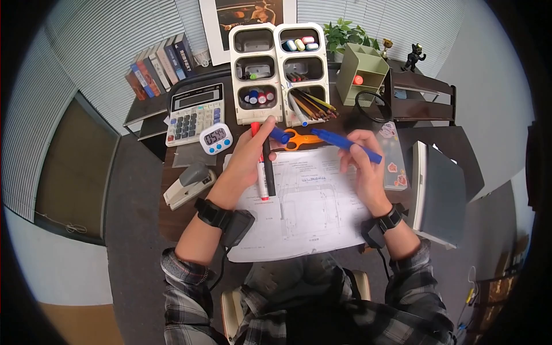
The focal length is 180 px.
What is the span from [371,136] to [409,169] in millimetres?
371

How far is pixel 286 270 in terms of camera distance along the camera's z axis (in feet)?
1.299

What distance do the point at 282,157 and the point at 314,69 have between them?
0.806 ft

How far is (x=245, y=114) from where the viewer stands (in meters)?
0.377

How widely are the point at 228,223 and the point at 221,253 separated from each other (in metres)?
0.076

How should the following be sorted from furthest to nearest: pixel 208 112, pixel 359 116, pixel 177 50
pixel 177 50, pixel 208 112, pixel 359 116

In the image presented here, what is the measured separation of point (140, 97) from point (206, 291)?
1062 mm

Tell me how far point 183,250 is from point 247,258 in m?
0.114

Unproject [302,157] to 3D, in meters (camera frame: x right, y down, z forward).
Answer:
(0.063, -0.019, 0.351)

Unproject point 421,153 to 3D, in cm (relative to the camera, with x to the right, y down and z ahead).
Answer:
(49.6, -4.3, 42.0)

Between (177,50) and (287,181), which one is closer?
(287,181)

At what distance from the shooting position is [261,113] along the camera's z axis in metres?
0.378

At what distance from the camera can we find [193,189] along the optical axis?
335mm

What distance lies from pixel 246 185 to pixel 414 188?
1.542 feet

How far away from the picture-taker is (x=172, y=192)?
0.994ft

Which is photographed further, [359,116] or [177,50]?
[177,50]

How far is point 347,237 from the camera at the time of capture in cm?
29.0

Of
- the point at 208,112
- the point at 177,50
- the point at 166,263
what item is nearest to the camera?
the point at 166,263

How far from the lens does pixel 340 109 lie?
1.396ft

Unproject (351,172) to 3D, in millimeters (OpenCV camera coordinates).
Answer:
(162, 12, 330)

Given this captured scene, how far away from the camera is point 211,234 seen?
266 millimetres

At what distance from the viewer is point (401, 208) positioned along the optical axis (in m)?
0.255
